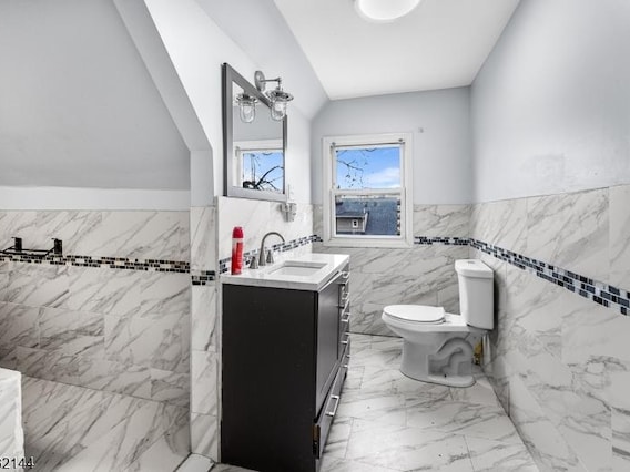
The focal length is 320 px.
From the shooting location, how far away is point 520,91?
5.81 ft

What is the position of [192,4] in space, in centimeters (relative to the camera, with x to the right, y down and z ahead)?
(-56, -106, 151)

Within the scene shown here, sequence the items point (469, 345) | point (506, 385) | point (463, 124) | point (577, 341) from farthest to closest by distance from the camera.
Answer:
point (463, 124), point (469, 345), point (506, 385), point (577, 341)

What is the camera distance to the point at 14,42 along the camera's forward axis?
1624 millimetres

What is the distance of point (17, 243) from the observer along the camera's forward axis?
243 cm

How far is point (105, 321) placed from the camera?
2254 millimetres

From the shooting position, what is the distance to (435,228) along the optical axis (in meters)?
3.11

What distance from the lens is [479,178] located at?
8.70 feet

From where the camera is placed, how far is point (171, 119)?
1750 millimetres

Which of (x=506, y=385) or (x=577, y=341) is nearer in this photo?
(x=577, y=341)

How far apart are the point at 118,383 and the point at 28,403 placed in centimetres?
54

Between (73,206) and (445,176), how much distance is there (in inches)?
120

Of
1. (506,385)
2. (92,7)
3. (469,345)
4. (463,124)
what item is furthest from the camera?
(463,124)

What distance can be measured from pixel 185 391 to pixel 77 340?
0.92 meters

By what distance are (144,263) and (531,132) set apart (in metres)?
2.39

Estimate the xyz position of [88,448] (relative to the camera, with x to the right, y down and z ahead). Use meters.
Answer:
(-1.19, 1.12, 1.76)

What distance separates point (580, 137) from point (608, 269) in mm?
529

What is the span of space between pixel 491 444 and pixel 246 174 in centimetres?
206

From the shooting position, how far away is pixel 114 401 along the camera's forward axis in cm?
217

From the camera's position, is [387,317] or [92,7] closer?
[92,7]

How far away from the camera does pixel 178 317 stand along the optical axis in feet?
6.84

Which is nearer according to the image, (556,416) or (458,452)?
(556,416)

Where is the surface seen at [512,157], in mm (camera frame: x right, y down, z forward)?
(1199, -473, 1895)
